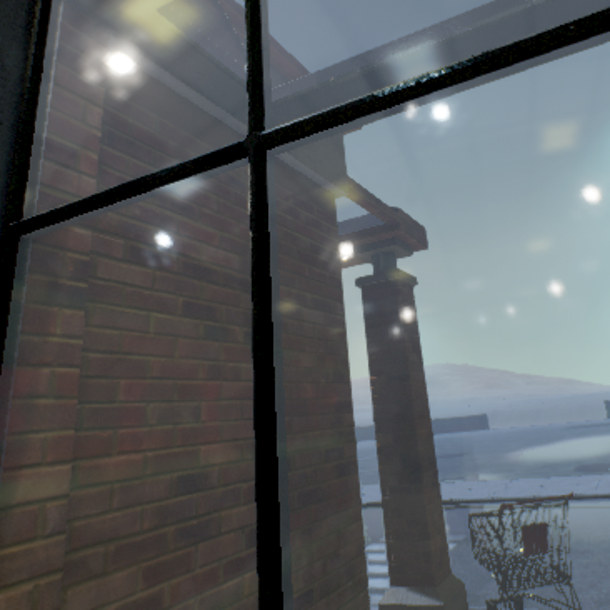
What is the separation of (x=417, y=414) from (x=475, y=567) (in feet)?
10.8

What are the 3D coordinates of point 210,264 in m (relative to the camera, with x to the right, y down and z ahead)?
(-0.56, -0.28, 3.36)

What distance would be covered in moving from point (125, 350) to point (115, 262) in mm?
432

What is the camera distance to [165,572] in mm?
2801

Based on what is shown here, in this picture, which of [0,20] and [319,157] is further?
[319,157]

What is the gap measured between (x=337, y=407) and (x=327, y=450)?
1.18ft

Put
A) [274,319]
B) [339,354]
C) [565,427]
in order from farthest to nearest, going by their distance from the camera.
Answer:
1. [565,427]
2. [339,354]
3. [274,319]

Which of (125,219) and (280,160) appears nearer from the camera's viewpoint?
(125,219)

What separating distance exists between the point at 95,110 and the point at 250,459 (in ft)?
7.00

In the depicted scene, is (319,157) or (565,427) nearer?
(319,157)

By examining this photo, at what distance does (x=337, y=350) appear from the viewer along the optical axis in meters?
4.55

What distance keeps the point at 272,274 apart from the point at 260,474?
47 cm

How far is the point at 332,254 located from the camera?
4763 mm

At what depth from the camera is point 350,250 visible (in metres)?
6.82

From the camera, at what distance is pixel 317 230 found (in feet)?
15.1

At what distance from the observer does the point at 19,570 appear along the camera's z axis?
1.99m

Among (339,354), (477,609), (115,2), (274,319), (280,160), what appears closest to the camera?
(274,319)

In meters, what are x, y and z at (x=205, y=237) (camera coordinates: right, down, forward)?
(-0.60, -0.44, 3.35)

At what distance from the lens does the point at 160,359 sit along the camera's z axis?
2.93m

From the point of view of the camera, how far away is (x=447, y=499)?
13.4 metres

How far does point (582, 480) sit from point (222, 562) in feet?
43.4

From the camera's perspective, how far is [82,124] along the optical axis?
237 cm

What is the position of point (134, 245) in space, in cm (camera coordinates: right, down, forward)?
(-87, -33, 287)
